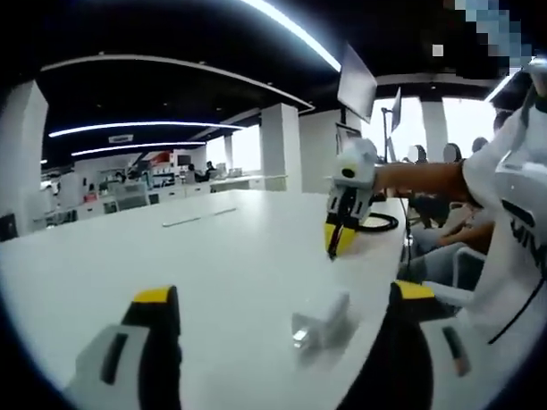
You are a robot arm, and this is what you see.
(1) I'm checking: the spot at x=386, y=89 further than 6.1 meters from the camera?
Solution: No.
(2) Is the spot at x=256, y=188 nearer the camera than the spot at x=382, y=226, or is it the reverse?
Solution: The spot at x=382, y=226.
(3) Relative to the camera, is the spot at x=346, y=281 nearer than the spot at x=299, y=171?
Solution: Yes.
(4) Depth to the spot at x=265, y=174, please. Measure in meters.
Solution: 5.28 meters.
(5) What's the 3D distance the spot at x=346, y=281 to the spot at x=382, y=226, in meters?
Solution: 0.22 meters.
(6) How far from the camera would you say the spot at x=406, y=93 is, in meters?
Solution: 3.19 meters.
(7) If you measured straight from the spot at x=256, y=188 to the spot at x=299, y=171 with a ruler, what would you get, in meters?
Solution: 2.08 meters.
